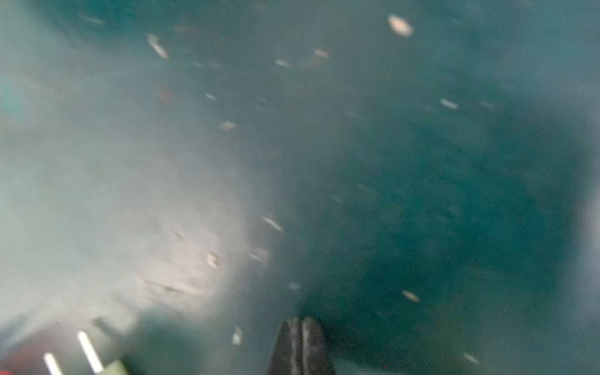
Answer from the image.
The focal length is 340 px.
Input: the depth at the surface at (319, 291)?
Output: 94mm.
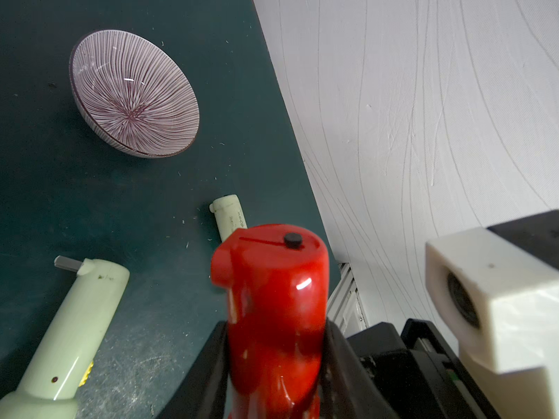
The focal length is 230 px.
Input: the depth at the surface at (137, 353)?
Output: 225mm.
